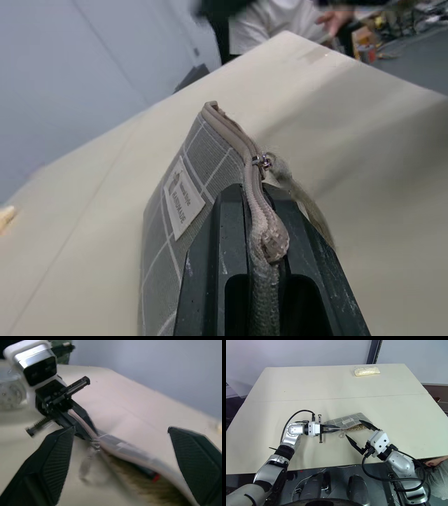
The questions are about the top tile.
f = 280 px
Quick check: how far is point (x=286, y=85) from the white label seen at (x=184, y=193), in mm? Number only.
Answer: 264
Is the camera more than 200 mm away from the white label seen at (x=184, y=193)?
Answer: no
What's the z-distance of the white shirt seen at (x=280, y=21) from the camera, in mm? Number only.
Answer: 943
Calculate the distance from point (x=96, y=216) to the white shirt seen at (x=280, y=21). Answer in mm. Number only.
Answer: 897
Pick the nearer of point (x=286, y=85) and point (x=275, y=224).
Answer: point (x=275, y=224)
